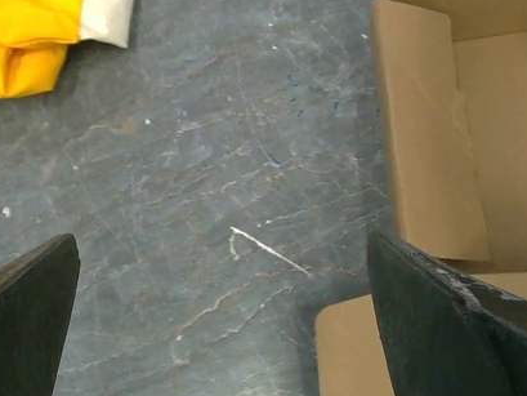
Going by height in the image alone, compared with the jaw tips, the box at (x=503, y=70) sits higher.
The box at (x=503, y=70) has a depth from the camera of 14.2 inches.
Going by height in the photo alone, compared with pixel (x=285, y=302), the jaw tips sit higher.
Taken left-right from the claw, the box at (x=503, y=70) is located 8.1 inches to the right.
